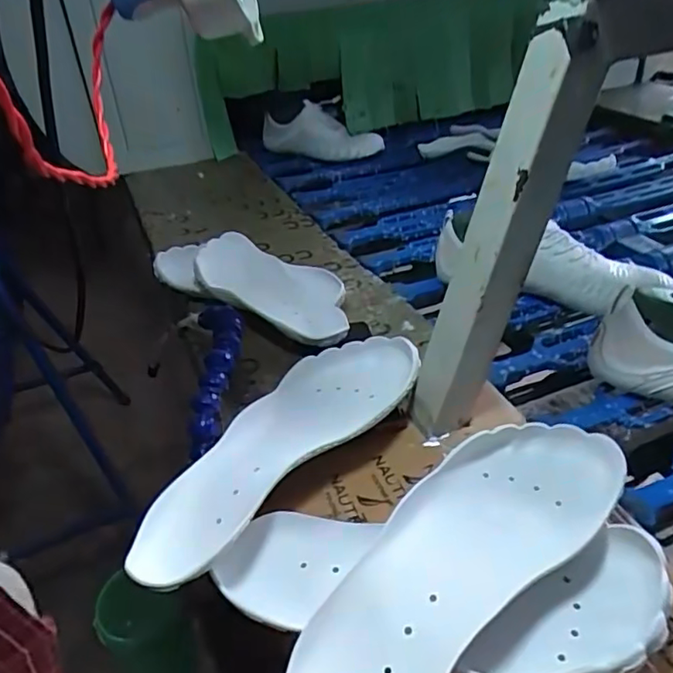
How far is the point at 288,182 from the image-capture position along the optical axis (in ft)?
3.872

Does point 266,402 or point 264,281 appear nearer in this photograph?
point 266,402

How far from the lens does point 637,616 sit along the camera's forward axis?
1.109 ft

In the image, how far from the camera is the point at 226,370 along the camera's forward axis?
48.9cm

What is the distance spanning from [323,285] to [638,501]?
38.0 centimetres

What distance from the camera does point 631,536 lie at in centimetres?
37.8

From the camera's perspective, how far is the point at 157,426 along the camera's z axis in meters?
1.673

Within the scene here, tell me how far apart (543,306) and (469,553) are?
0.428m

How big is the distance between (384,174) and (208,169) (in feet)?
1.149

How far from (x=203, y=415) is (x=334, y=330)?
0.602ft

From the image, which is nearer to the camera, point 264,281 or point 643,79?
point 264,281

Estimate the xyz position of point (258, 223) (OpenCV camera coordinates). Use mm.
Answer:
(-129, -186, 973)

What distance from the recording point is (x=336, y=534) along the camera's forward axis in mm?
408

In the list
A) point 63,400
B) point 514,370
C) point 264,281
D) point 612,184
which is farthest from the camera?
point 612,184

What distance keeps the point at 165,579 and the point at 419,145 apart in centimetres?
115.2

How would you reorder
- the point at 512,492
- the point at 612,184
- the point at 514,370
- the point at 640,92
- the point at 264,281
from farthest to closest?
the point at 640,92
the point at 612,184
the point at 264,281
the point at 514,370
the point at 512,492

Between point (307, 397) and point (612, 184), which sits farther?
point (612, 184)

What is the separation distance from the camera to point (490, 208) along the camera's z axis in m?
0.452

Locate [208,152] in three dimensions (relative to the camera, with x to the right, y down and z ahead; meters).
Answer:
(-0.239, -0.343, 1.097)

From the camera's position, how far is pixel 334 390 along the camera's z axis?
1.775 feet

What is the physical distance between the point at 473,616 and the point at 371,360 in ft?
0.817

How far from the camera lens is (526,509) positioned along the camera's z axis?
16.40 inches

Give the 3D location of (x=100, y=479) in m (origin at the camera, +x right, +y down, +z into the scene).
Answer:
(-0.438, 0.266, 1.092)
